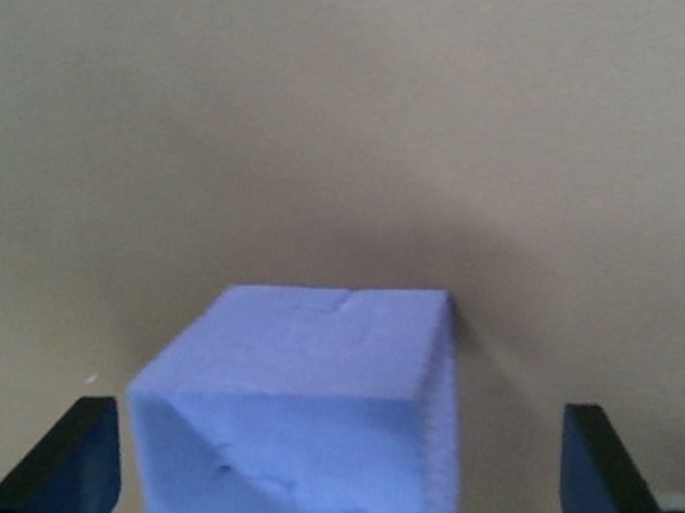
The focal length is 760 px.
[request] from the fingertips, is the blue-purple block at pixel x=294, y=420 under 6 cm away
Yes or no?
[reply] yes
